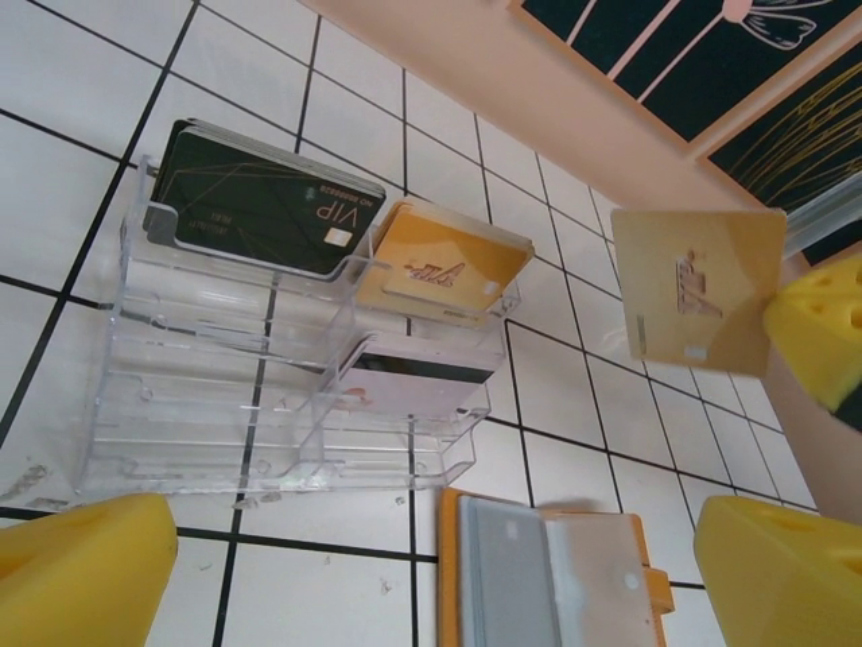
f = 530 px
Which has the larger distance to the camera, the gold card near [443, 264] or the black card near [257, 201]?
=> The gold card is deeper.
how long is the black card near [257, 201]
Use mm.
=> I make the black card near [257, 201] about 87 mm.
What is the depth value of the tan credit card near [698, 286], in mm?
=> The camera is 190 mm from the tan credit card near [698, 286].
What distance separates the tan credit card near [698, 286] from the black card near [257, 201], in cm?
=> They're about 17.2 cm apart.
